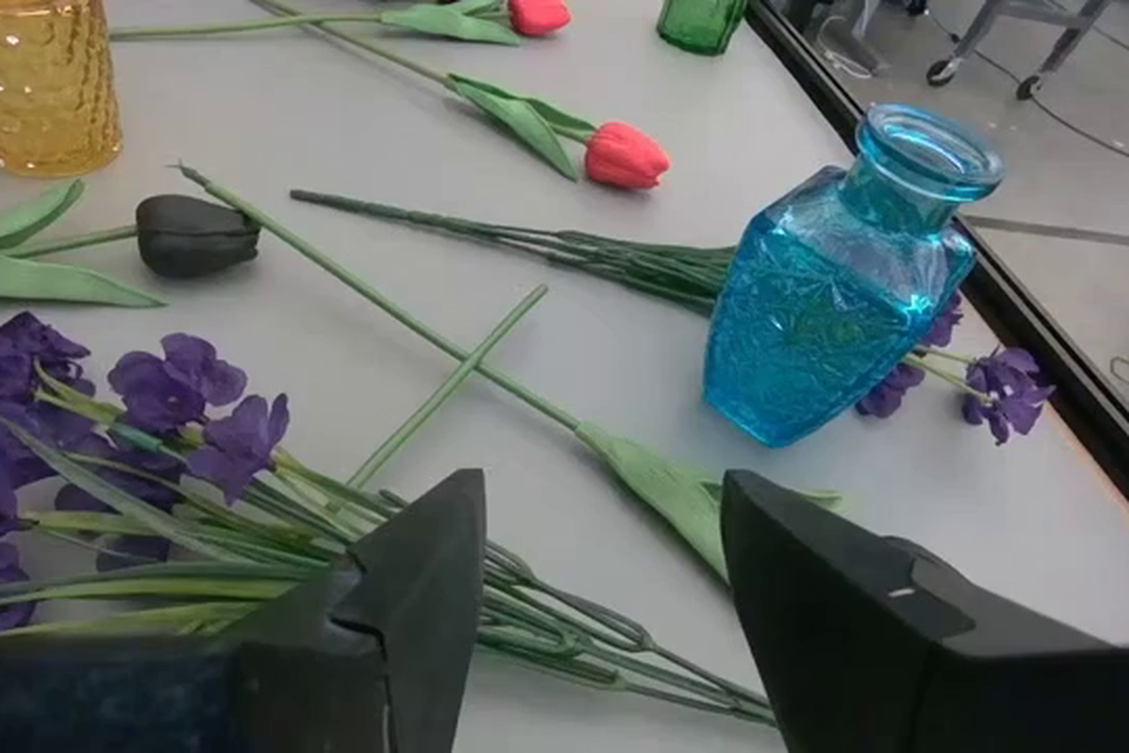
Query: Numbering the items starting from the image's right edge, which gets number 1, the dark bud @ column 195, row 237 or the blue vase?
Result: the blue vase
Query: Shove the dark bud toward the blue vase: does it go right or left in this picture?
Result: right
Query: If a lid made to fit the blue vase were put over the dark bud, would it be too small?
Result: no
